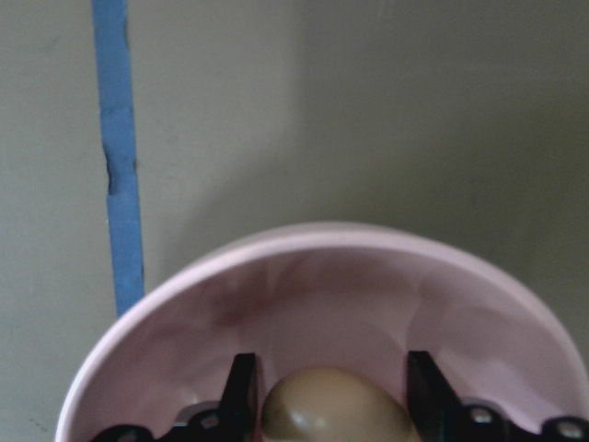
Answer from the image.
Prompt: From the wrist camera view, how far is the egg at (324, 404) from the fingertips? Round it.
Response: 3cm

